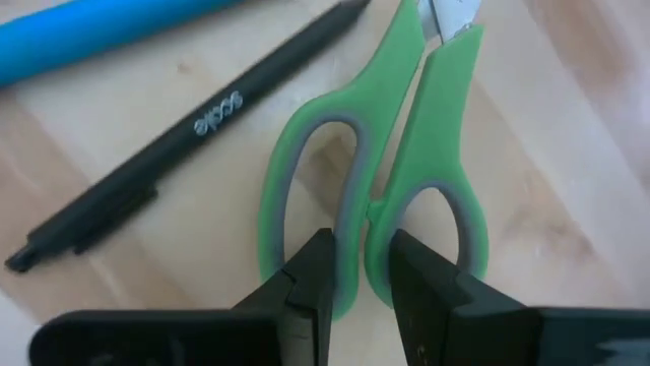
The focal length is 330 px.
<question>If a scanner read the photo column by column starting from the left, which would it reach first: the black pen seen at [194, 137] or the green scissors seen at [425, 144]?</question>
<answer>the black pen</answer>
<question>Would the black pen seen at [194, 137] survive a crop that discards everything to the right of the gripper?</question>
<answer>yes</answer>
